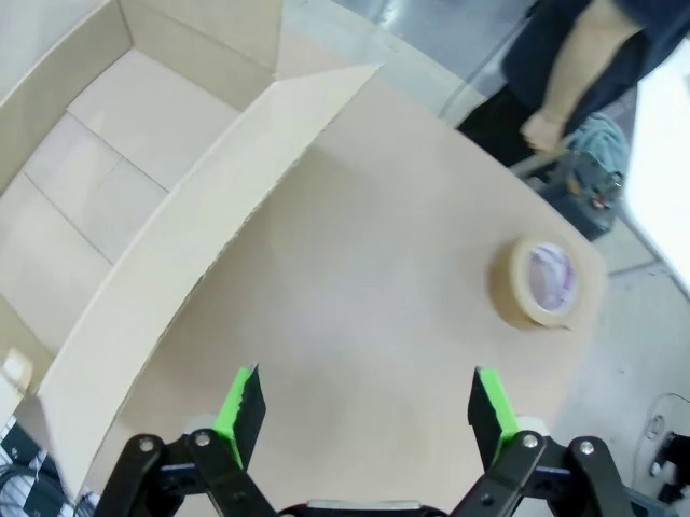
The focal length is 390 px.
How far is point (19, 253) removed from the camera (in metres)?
0.327

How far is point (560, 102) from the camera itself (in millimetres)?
635

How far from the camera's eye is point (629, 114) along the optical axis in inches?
53.13

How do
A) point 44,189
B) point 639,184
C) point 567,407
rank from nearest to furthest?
point 44,189, point 639,184, point 567,407

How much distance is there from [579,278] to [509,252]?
98 mm

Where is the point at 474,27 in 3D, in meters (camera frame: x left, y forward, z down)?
(-0.696, 1.704, -1.304)

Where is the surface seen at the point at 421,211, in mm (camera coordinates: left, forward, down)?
(-85, 423, -65)

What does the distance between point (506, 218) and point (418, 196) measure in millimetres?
118

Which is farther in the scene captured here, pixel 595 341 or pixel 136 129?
pixel 595 341

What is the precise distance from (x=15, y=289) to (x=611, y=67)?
98.8 cm

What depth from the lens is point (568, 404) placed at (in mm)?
1413

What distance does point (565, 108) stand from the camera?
0.640 m

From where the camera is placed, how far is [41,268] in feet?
1.088

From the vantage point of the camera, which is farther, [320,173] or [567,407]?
[567,407]

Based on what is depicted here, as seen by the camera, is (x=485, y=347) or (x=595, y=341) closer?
(x=485, y=347)

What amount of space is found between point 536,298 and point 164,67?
0.545 metres

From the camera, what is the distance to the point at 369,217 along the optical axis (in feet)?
1.349

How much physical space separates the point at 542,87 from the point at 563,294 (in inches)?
20.90

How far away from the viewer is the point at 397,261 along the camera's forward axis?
408 millimetres

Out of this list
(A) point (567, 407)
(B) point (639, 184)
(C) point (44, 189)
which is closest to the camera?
(C) point (44, 189)

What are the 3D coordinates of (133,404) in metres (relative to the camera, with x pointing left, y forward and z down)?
(0.214, 0.331, 0.136)

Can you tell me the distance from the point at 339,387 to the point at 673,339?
7.566 ft

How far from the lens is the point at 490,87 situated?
161.9 cm
